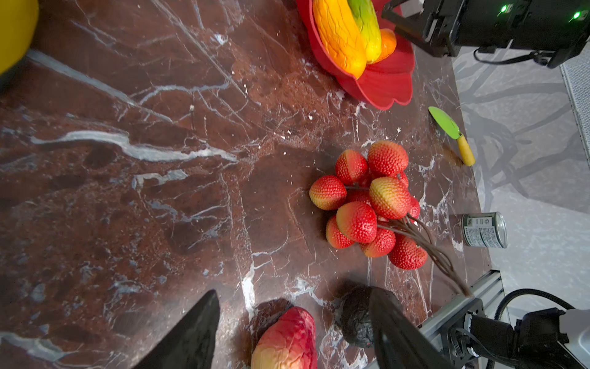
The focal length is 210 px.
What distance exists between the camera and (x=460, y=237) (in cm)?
48.2

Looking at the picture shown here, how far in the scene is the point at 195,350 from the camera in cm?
7.4

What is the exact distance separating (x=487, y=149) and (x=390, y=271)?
1.962 feet

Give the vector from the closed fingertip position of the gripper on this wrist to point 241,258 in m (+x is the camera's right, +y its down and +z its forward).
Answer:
(-0.047, 0.013, 0.093)

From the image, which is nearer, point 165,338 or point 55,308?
point 165,338

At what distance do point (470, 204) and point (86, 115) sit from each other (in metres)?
0.75

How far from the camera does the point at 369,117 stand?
343mm

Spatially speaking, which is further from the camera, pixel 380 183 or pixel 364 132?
pixel 364 132

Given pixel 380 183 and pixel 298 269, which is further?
pixel 298 269

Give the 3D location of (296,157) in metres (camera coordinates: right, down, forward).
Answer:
(0.003, -0.029, 0.242)

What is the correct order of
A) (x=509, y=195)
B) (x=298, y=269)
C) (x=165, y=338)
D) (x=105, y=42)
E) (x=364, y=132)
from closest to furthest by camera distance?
(x=165, y=338) → (x=105, y=42) → (x=298, y=269) → (x=364, y=132) → (x=509, y=195)

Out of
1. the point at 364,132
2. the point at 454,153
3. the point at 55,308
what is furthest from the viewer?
the point at 454,153

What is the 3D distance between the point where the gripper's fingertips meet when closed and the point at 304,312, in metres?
0.12

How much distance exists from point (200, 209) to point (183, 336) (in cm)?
11.8

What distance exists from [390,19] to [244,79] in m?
0.24

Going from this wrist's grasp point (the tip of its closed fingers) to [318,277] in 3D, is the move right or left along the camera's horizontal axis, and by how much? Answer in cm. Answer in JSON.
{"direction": "right", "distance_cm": 2.8}

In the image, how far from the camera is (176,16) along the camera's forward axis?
0.615 feet

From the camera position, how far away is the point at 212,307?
8.7 cm

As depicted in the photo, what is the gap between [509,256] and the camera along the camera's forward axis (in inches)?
23.18

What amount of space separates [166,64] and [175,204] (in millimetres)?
112

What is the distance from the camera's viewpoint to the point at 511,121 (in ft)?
1.96

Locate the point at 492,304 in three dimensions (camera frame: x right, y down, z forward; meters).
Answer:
(0.499, 0.283, 0.520)

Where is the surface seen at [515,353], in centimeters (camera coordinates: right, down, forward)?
(35.9, 25.8, 33.6)

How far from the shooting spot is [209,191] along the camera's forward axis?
180mm

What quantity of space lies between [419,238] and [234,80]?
9.22 inches

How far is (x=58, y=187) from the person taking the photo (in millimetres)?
129

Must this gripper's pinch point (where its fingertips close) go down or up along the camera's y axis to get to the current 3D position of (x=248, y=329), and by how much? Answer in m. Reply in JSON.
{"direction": "down", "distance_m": 0.068}
